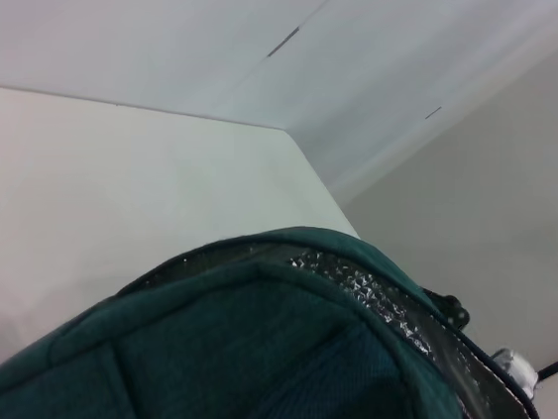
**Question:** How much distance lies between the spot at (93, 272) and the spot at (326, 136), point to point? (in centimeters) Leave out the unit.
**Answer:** 65.5

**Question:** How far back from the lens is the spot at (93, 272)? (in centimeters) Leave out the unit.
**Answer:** 41.3

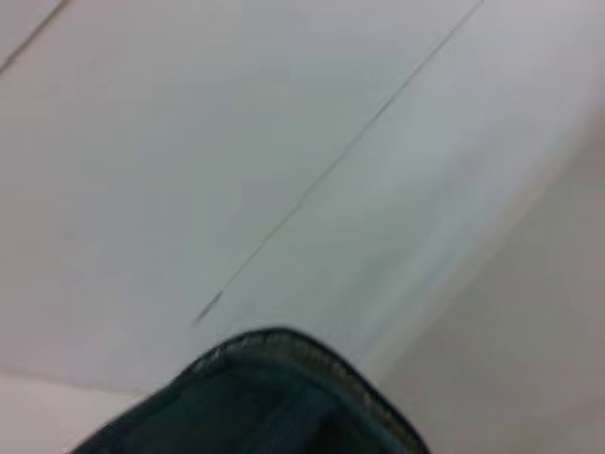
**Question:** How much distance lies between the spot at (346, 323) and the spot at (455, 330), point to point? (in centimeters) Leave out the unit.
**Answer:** 70.0

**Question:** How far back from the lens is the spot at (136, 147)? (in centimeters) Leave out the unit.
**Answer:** 43.4

